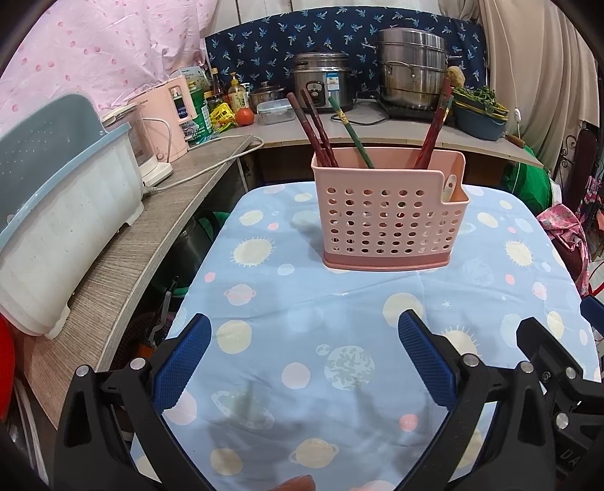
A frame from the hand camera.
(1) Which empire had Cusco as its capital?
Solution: Cusco was the capital of the Inca Empire.
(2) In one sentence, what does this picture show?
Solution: A pink perforated basket holding several chopsticks stands on a cloth-covered table in a kitchen, seen between the two jaws of a gripper.
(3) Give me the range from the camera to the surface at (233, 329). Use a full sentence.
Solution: In this image, the depth of the surface at (233, 329) is roughly 26.2 cm.
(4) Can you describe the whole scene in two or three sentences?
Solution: A black gripper with blue pads reaches over a table covered in a light blue cloth printed with planets and suns, where a pink utensil basket stands. Behind it, a counter holds metal pots, bottles and food packets in front of a dark patterned covering. A large grey and white plastic container sits on the counter to the left, and beige curtains hang on the right.
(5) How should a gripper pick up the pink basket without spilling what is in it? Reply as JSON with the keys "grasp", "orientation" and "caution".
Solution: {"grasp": "pinch the rim or wall of the basket firmly but gently", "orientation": "keep it upright while lifting", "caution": "avoid knocking the chopsticks that stick out of the top"}
